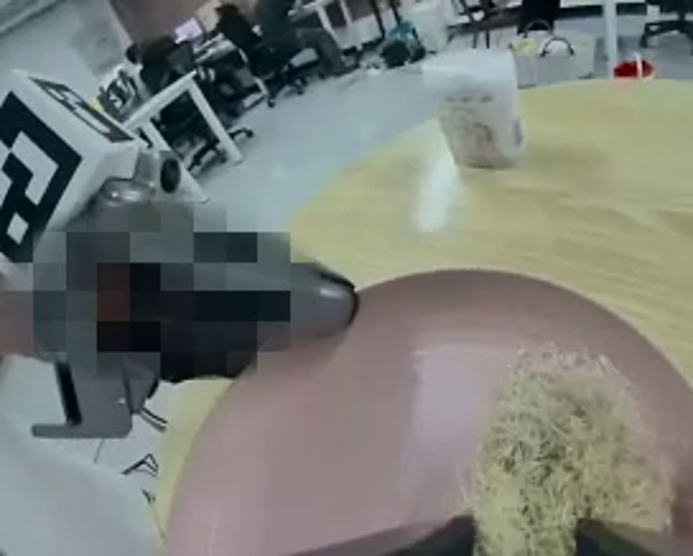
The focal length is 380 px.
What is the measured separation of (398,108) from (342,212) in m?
2.632

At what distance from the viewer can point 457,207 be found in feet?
0.932

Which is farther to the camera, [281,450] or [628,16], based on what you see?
[628,16]

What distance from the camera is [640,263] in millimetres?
169

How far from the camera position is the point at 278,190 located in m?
2.661

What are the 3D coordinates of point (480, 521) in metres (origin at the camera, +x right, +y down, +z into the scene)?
(0.032, 0.068, 0.091)

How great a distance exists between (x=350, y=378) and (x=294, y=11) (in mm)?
4878

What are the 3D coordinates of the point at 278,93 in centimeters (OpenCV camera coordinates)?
(-87.3, -209.7, 462.8)

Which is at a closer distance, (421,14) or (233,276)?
(233,276)

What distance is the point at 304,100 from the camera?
3909 millimetres

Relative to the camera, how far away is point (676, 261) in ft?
0.517

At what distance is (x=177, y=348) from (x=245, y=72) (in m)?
5.091

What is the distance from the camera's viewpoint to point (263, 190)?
109.63 inches

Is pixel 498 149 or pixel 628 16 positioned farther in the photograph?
pixel 628 16

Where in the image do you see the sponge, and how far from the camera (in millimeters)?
(556, 445), 92 millimeters

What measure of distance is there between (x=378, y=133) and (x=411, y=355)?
8.340 ft

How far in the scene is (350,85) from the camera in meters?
3.648

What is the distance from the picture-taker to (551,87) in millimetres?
353
